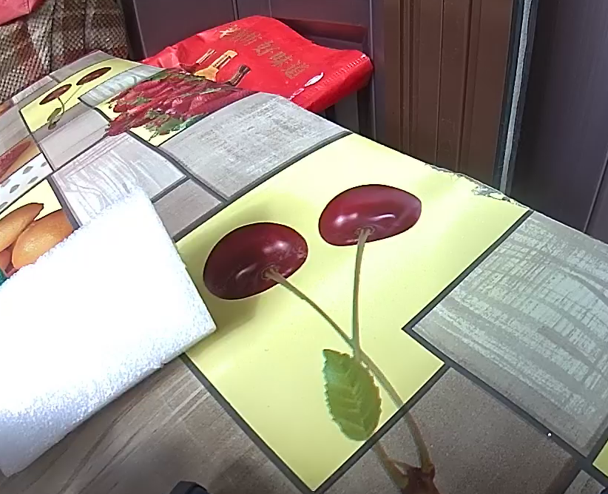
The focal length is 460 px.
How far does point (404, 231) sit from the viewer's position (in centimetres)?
16.4

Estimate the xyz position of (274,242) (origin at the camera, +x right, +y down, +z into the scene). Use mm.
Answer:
(-11, -2, 176)

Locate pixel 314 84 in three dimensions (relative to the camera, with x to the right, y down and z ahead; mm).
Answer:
(5, -204, 549)

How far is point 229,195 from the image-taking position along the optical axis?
0.677 feet

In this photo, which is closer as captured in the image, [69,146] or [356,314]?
[356,314]

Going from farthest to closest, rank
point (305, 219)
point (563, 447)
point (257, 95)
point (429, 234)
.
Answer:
1. point (257, 95)
2. point (305, 219)
3. point (429, 234)
4. point (563, 447)

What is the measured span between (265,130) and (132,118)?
0.421 feet

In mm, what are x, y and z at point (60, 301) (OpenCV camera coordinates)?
(-75, 12, 125)

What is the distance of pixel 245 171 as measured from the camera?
218mm

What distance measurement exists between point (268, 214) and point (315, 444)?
0.10m

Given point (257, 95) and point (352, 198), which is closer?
point (352, 198)

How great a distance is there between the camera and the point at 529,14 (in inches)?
9.99

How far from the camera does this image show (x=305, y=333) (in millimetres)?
140

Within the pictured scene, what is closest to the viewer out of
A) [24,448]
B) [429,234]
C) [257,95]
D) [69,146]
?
[24,448]

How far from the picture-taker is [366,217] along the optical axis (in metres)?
0.17

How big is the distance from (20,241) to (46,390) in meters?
0.15

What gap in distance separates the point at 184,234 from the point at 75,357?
81 millimetres

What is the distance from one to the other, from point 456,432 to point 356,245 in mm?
79

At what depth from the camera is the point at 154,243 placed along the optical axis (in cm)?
13.4

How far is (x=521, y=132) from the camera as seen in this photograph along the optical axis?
0.32 metres

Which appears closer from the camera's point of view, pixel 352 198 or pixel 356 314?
pixel 356 314

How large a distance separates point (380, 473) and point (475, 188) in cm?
12.0

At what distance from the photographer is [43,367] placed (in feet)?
0.39
